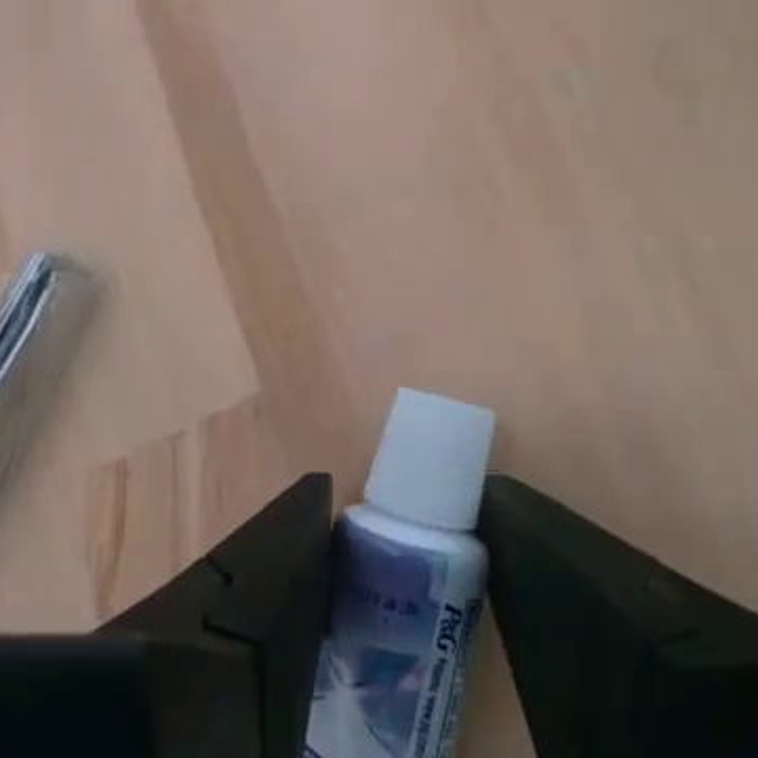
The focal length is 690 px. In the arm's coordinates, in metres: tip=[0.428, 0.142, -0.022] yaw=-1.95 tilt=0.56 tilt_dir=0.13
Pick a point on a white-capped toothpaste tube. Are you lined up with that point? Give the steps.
White-capped toothpaste tube: pixel (399, 559)
Going straight down, the gripper lands at: (426, 498)
Error right in the image ≈ 0.002 m
Error up in the image ≈ -0.006 m
Image right, in the arm's axes = (cos(yaw), sin(yaw)) = (cos(-1.95), sin(-1.95)) = (-0.370, -0.929)
Image up, in the arm's axes = (-sin(yaw), cos(yaw)) = (0.929, -0.370)
Move = error right · image right + error up · image up = 0.002 · (-0.370, -0.929) + (-0.006) · (0.929, -0.370) = (-0.006, 0.000) m
New position = tip + move = (0.428, 0.142) + (-0.006, 0.000) = (0.422, 0.142) m
Distance to move = √((-0.006)² + 0.000²) = 0.006 m
Lined up (within 0.02 m)? 0.006 < 0.02, so yes
